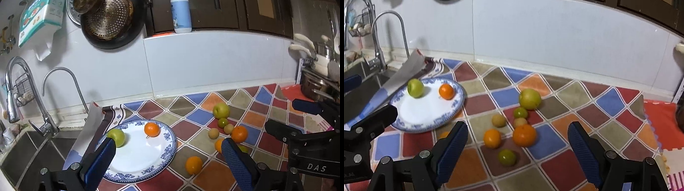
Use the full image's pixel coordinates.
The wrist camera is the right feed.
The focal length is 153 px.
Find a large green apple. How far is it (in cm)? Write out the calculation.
Position in the image: (529, 99)
Edges: (519, 94), (540, 104)
Apparent size = sqrt((540 - 519)^2 + (104 - 94)^2) = 23 px
Actual size ≈ 5.0 cm
Depth = focal length * actual size / apparent size = 153 * 5.0 / 23 = 33.3 cm
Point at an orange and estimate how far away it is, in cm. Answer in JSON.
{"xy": [446, 91], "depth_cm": 33.7}
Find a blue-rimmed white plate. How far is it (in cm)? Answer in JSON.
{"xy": [416, 120], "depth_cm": 27.8}
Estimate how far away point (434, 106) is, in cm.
32.5
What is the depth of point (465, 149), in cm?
24.0
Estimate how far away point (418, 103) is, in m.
0.33
